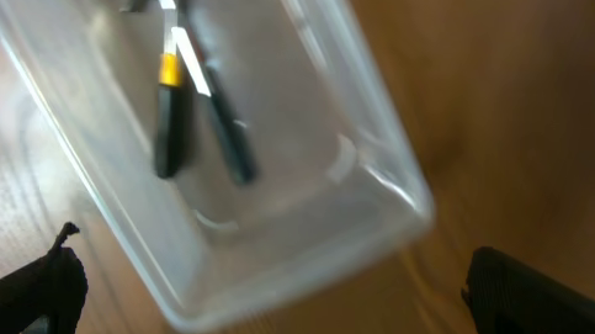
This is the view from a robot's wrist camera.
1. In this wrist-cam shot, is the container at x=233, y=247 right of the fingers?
no
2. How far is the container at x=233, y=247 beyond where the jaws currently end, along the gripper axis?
8.2 in
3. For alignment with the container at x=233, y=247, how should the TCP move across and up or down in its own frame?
left: 1.4 in, down: 6.6 in
